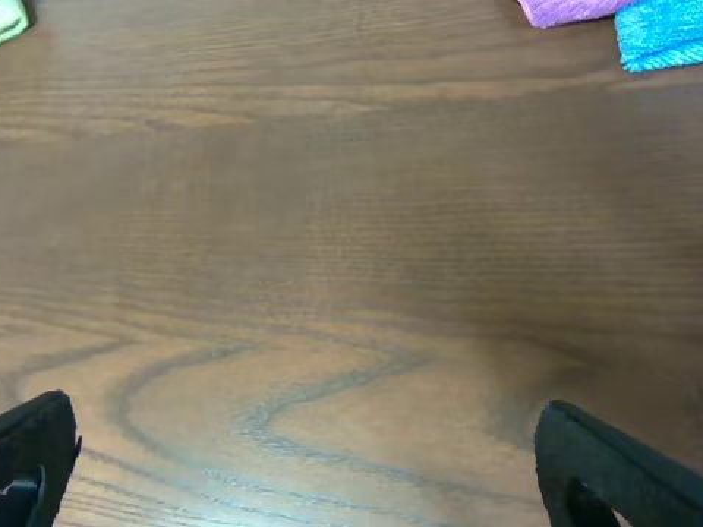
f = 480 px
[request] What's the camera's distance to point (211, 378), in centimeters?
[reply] 29 centimeters or so.
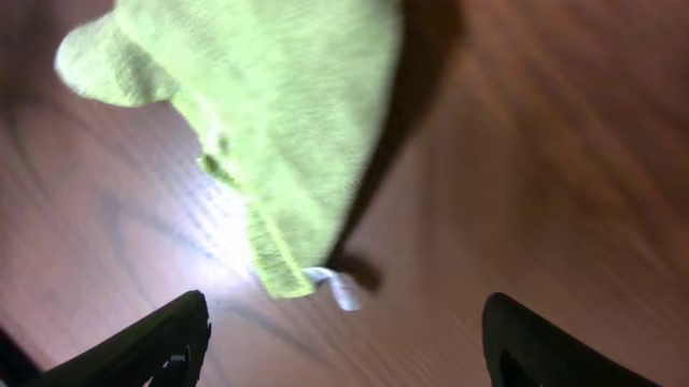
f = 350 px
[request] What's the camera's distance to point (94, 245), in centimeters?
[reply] 25 centimeters or so.
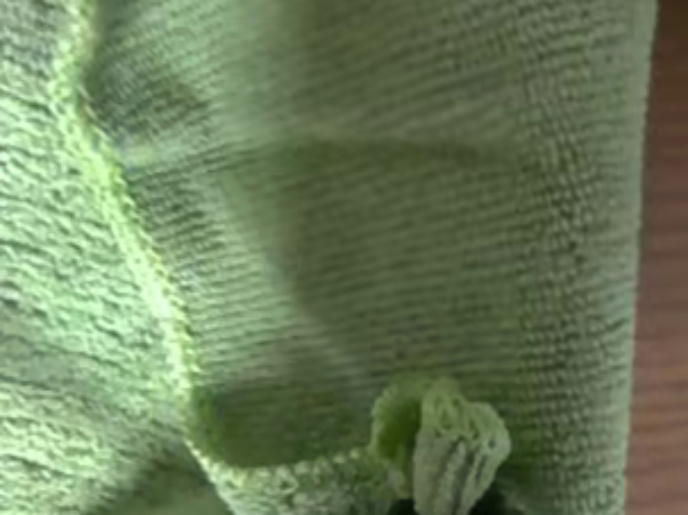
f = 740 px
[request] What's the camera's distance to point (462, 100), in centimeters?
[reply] 10 centimeters or so.
